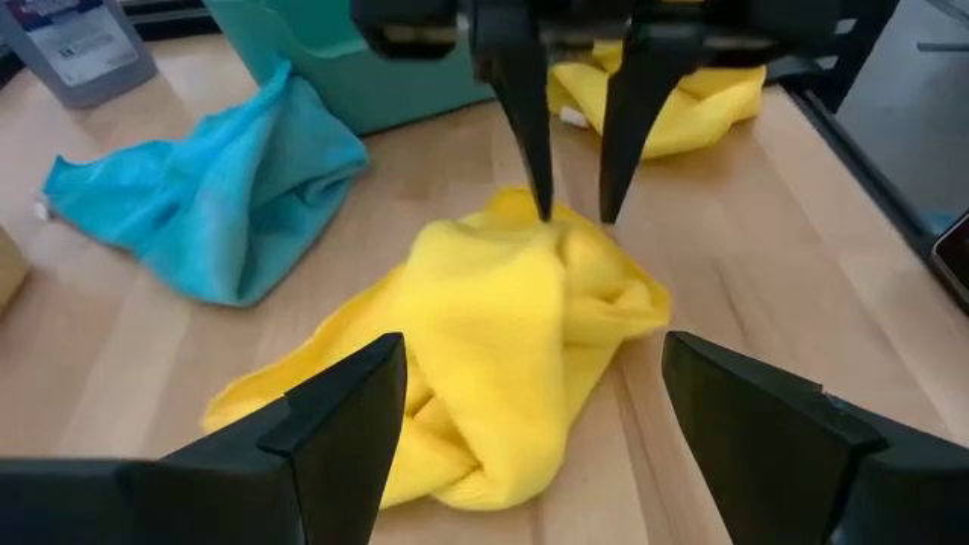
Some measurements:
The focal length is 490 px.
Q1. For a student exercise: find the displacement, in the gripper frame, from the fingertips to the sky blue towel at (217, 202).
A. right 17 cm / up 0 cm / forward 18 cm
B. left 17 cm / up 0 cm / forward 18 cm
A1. B.

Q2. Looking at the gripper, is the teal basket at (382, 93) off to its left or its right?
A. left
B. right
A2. A.

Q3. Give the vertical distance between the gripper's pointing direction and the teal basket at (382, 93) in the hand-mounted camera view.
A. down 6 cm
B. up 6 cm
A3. B.

